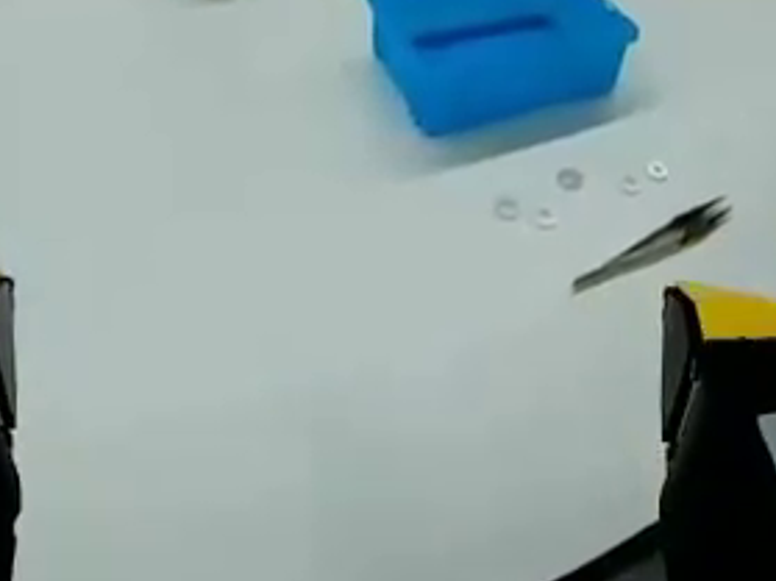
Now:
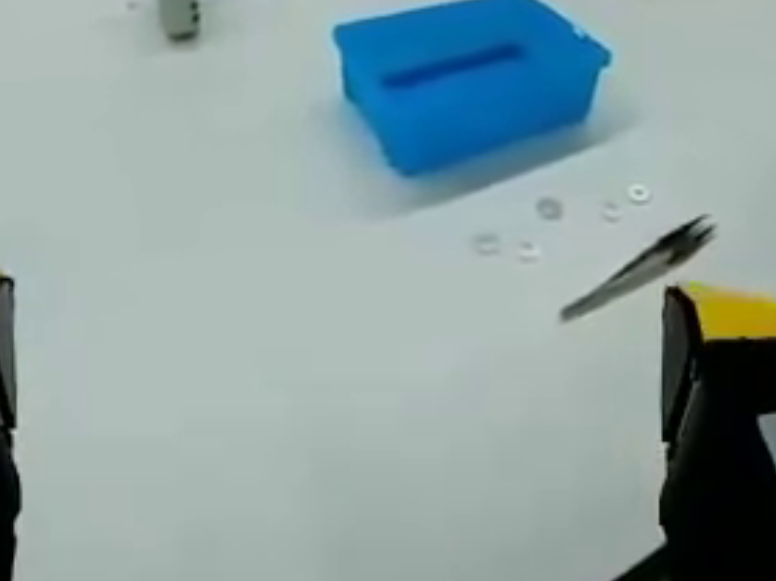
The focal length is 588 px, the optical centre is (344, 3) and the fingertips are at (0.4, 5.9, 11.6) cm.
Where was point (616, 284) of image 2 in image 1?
[629, 259]
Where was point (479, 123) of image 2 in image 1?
[507, 90]
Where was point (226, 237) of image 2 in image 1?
[250, 190]
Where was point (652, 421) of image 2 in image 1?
[653, 421]
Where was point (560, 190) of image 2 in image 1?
[581, 161]
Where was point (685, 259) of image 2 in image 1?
[698, 241]
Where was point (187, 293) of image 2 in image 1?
[208, 245]
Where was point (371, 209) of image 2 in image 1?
[395, 170]
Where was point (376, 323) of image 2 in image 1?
[394, 283]
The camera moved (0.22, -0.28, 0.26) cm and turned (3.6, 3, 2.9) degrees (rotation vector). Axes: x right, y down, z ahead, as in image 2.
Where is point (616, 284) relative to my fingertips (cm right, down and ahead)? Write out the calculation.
In image 1: (629, 259)
Lens distortion: too large to triangulate
Depth by eye ~ 26.9 cm
Right of the camera ~ 14.8 cm
Down from the camera ~ 15.3 cm
From the fingertips = (right, down, depth) - fingertips = (14.8, 15.3, 26.9) - (0.4, 5.9, 11.6) = (14.4, 9.4, 15.3) cm
Would closing now pinch that exact spot? no
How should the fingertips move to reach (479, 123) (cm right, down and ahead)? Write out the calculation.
In image 1: (507, 90)
Lens distortion: small
Without the rotation = (507, 90) rotated by (-3.6, -3, -2.9) degrees = (481, 119)
Disparity in y = 119 - 123 = -4 px, too small to triangulate
Depth by eye ~ 35.7 cm
Right of the camera ~ 8.5 cm
Down from the camera ~ 7.5 cm
From the fingertips = (right, down, depth) - fingertips = (8.5, 7.5, 35.7) - (0.4, 5.9, 11.6) = (8.1, 1.6, 24.1) cm
Would closing now pinch that exact spot? no
